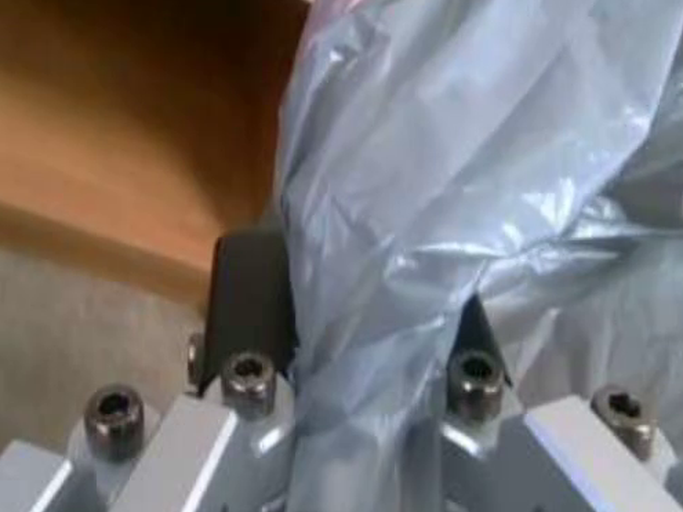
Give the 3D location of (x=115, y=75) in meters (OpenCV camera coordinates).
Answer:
(-0.181, -0.109, 0.518)

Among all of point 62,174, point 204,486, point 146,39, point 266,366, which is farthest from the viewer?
point 146,39

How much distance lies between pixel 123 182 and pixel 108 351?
0.10 metres

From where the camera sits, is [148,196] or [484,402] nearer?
[484,402]

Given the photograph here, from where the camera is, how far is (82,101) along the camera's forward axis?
0.49 meters

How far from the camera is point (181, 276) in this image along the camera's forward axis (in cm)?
52.4

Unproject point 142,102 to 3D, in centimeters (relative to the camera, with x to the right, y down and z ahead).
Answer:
(-16.1, -9.3, 52.7)

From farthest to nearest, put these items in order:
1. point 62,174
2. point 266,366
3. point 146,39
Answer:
point 146,39
point 62,174
point 266,366

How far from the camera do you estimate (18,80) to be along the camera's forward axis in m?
0.46

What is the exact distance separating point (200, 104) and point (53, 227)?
162mm

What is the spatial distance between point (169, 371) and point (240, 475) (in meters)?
0.47

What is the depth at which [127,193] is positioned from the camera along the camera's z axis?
19.20 inches

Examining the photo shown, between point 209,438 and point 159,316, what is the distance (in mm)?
483

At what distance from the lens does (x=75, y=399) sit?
481 millimetres

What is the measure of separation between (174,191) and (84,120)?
79 millimetres

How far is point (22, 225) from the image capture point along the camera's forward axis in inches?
17.81

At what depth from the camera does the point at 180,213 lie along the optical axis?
0.51 m

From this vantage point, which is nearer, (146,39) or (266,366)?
(266,366)

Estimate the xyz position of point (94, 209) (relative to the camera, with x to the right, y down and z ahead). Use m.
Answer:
(-0.177, -0.025, 0.466)

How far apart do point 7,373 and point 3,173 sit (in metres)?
0.11

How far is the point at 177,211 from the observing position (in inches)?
20.16

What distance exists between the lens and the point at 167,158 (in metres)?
0.52

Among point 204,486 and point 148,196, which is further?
point 148,196
